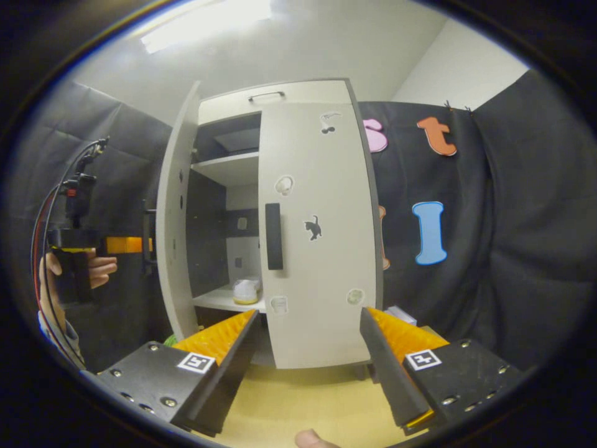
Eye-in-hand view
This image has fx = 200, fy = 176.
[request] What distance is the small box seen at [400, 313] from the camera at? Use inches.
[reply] ~21 inches.
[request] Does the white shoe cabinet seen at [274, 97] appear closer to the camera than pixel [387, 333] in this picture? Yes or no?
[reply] No.
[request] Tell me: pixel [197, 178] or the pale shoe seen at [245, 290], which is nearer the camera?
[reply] The pale shoe seen at [245, 290].
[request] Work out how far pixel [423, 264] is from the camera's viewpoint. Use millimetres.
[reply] ~793 millimetres.
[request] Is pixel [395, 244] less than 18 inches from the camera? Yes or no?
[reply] No.
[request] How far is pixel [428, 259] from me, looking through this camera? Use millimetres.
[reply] ~789 millimetres.
